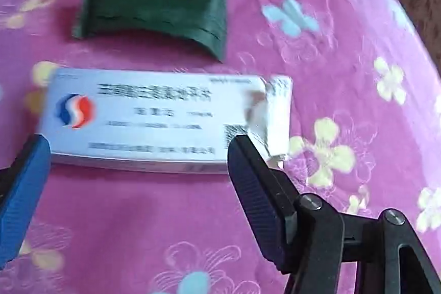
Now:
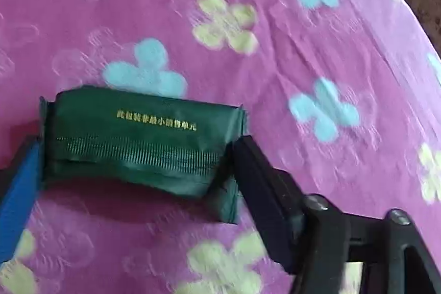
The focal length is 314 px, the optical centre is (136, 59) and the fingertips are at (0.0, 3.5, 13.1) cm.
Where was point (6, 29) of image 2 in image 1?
out of view
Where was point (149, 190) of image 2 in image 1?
[157, 35]
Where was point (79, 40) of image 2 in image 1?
out of view
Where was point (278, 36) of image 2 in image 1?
out of view
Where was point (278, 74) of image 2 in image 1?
out of view
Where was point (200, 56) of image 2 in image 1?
out of view
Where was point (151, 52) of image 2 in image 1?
out of view
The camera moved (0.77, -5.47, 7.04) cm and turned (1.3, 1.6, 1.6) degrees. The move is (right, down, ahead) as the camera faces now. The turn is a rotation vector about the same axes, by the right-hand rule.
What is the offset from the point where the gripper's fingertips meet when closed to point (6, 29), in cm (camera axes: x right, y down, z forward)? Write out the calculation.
In image 1: out of view, so can't triangulate
Depth ≈ 15.6 cm
Right of the camera ≈ -6.9 cm
Down from the camera ≈ -1.6 cm
From the fingertips = (right, down, depth) − fingertips = (-6.9, -1.6, 15.6) − (0.0, 3.5, 13.1) = (-6.9, -5.1, 2.5) cm
Between the fingers? no
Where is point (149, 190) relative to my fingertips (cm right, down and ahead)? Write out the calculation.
In image 1: (157, 35)
Lens distortion: small
Corrected for the turn = (157, 35) rotated by (-1.3, -1.6, -1.6) degrees = (148, 42)
Shift in y = 42 − 190 = -148 px
Pixels from centre = 42 − 59 = -17 px
Depth = (focal length × move down − pixels from centre × move ahead) ÷ shift = (314 × (-5.47) − (-17) × 7.04) ÷ (-148) = (-1717.58 − (-119.68)) ÷ (-148) = -1597.9 ÷ (-148) = 10.8 cm
Right of the camera ≈ 0.5 cm
Down from the camera ≈ 4.8 cm
From the fingertips = (right, down, depth) − fingertips = (0.5, 4.8, 10.8) − (0.0, 3.5, 13.1) = (0.5, 1.3, -2.3) cm
Between the fingers? maybe
